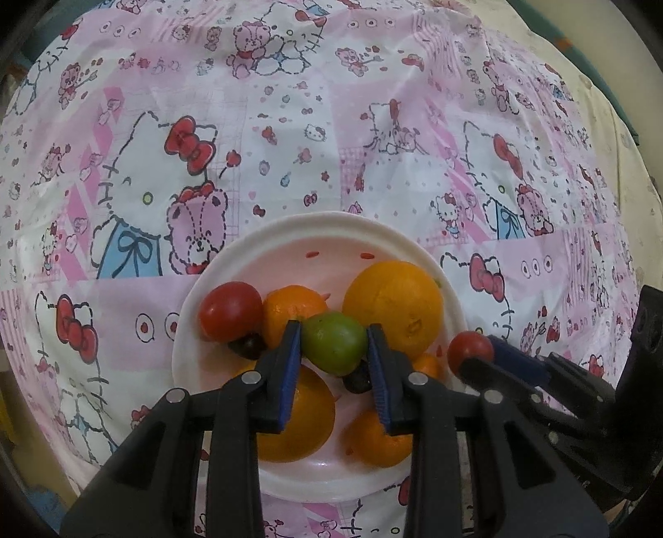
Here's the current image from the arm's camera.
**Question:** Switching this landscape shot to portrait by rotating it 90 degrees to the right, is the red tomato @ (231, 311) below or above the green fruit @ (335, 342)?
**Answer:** Above.

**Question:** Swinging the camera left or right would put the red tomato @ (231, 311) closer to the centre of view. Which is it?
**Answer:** Left.

